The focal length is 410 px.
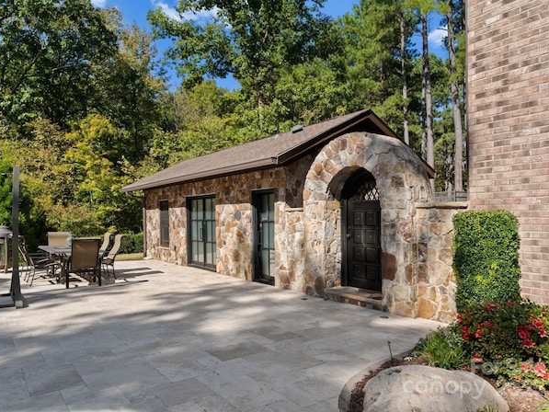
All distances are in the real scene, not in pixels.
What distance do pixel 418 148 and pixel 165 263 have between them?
929 inches

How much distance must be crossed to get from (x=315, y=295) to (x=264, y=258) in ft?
7.27

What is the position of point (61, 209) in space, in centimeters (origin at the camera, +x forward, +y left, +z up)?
(1724, 896, -13)

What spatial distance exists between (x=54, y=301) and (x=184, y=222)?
5805mm

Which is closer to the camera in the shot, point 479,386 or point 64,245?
point 479,386

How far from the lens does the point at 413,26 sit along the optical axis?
91.5 ft

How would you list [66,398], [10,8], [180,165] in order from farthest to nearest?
[10,8] → [180,165] → [66,398]

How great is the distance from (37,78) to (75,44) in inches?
116

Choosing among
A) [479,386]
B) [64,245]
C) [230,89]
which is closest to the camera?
[479,386]

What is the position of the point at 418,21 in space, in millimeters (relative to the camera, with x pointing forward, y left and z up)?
(26935, -9398, 12008)

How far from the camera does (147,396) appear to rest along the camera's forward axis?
3439mm

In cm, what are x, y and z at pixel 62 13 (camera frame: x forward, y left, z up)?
(2260, 1169, 1060)

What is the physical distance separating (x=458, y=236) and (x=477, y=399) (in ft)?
9.26

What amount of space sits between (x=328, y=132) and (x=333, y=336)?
463 centimetres

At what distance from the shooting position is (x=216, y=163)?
1145 cm

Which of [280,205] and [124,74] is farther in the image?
[124,74]

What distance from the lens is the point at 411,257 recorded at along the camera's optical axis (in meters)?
6.28

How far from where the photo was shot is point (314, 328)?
18.4 ft

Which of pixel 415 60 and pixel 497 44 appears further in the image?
pixel 415 60

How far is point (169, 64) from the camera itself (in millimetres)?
28334

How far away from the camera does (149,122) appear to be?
27107mm

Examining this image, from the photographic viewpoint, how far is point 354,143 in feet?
23.8

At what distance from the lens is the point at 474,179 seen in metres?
5.49
